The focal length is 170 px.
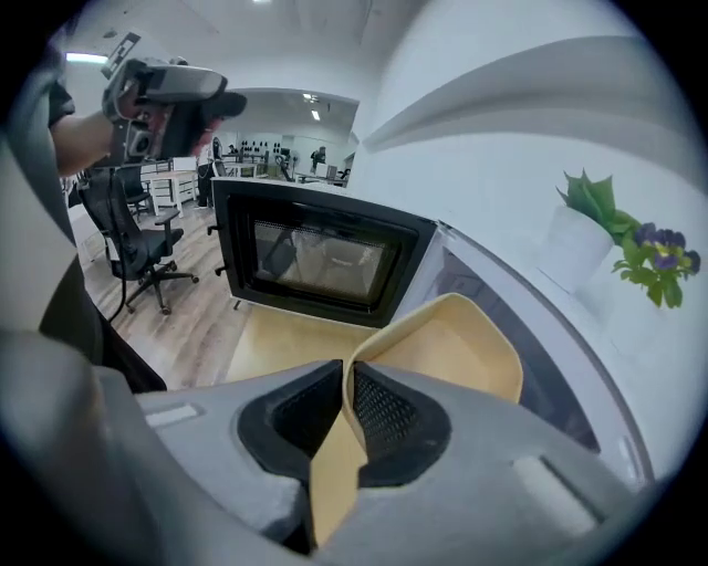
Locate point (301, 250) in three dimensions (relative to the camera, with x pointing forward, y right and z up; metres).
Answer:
(0.276, -0.085, 0.051)

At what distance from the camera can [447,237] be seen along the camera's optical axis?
0.688 feet

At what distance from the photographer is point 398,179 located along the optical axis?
1.17 m

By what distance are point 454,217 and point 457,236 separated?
523 millimetres

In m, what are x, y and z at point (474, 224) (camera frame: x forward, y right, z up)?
(0.489, 0.427, 0.193)

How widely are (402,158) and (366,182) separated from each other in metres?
1.20

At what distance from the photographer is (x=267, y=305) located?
0.35 m

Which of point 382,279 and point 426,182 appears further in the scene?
point 426,182

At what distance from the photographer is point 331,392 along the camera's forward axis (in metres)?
0.09

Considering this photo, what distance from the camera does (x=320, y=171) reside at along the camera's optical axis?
3023 millimetres

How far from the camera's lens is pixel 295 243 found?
0.878 feet

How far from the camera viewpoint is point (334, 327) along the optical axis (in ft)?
1.18

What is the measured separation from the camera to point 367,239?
0.25 meters

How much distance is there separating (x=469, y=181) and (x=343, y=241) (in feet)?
2.00

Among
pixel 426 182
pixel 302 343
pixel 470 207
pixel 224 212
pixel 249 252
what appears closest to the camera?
pixel 224 212

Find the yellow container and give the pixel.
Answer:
(454, 348)

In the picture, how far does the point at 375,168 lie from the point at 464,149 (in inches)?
62.70

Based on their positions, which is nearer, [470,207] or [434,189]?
[470,207]
